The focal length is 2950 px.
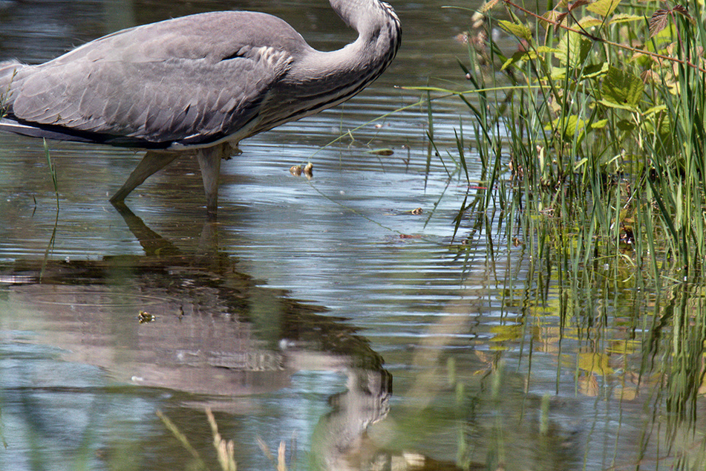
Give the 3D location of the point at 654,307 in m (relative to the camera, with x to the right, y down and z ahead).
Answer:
(0.98, 0.23, 9.64)

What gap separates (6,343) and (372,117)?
729 cm

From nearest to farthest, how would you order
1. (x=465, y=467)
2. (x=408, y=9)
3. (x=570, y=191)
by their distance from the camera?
1. (x=465, y=467)
2. (x=570, y=191)
3. (x=408, y=9)

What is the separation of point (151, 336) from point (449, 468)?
7.05 ft

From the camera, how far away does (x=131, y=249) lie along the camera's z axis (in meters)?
11.4

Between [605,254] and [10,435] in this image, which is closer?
[10,435]

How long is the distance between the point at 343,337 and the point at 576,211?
9.78 ft

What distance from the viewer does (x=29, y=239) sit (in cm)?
1140

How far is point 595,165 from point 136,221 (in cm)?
212

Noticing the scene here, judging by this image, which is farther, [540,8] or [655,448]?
[540,8]

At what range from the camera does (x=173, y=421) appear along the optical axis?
24.9 ft

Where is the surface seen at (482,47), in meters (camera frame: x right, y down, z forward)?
(0.73, -1.06, 16.68)

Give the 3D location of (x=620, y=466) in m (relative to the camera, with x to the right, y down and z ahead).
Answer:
(0.64, 0.55, 7.07)

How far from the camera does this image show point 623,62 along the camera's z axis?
12395mm

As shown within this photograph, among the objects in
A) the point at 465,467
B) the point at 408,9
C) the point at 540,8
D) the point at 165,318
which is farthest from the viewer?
the point at 408,9

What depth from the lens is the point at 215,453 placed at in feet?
23.4

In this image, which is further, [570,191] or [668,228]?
[570,191]

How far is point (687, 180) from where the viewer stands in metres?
10.4

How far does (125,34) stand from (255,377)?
503 centimetres

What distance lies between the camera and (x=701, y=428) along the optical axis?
24.9 feet

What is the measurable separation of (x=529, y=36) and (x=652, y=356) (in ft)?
9.60

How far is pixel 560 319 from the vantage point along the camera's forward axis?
9512mm

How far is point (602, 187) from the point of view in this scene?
506 inches
